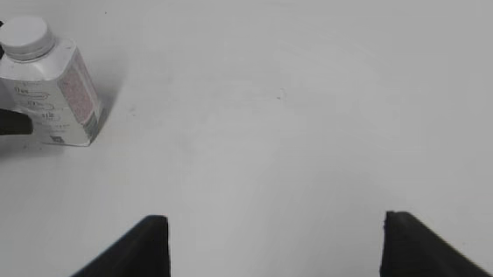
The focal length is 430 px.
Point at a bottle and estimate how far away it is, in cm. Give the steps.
Pixel: (52, 93)
Edge pixels: (15, 18), (80, 146)
Apparent size = sqrt((80 - 15)**2 + (146 - 18)**2) = 144 px
Actual size ~ 12.9 cm
Distance = focal length * actual size / apparent size = 430 * 12.9 / 144 = 38.5 cm
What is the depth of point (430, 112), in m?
0.472
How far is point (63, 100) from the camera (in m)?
0.385
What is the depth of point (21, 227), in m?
0.382
